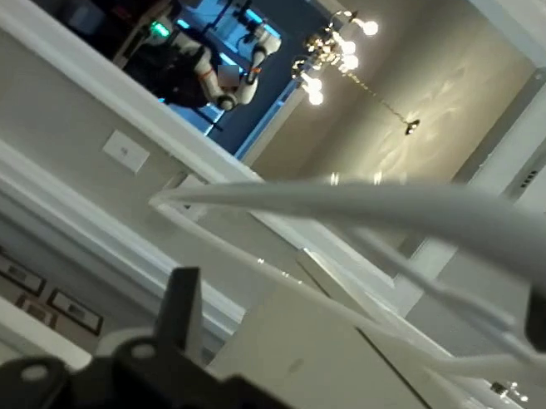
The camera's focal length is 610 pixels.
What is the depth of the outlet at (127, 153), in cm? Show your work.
Actual size ~ 11.5 cm
Endpoints: (108, 139), (143, 164)
Size in pixels = sqrt((143 - 108)**2 + (164 - 139)**2) = 43 px
Distance = focal length * actual size / size in pixels = 610 * 11.5 / 43 = 163.1 cm
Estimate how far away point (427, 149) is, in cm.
371.0
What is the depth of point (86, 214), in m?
1.625
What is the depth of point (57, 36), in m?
1.566
